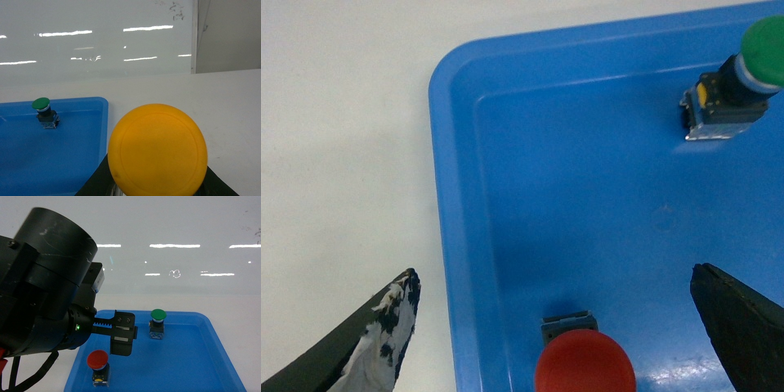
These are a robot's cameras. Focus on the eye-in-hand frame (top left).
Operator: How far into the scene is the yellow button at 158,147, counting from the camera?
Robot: 6 cm
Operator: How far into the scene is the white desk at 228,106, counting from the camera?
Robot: 47 cm
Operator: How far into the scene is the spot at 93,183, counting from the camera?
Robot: 6 cm
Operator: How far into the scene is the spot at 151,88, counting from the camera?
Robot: 54 cm
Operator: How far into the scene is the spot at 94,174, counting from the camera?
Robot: 7 cm
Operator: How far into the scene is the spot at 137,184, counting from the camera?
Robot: 6 cm
